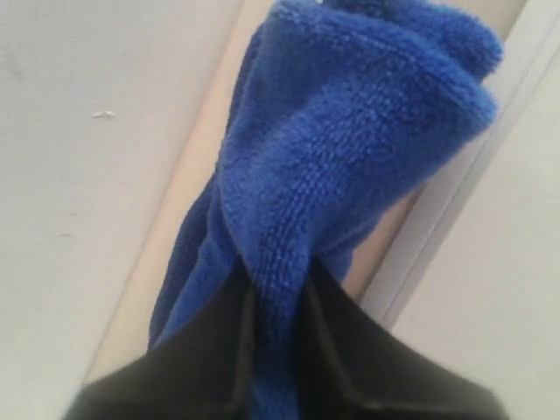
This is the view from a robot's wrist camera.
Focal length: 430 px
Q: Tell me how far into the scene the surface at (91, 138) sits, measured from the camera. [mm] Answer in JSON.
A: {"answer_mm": 169}
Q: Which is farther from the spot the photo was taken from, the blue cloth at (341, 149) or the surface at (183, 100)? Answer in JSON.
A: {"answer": "surface at (183, 100)"}
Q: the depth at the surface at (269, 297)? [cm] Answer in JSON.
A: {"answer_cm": 10.1}
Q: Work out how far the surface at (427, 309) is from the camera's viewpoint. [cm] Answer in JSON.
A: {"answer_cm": 15.8}
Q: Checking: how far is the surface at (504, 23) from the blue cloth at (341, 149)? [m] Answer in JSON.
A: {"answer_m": 0.085}
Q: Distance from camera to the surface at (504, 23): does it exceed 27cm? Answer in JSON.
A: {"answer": false}
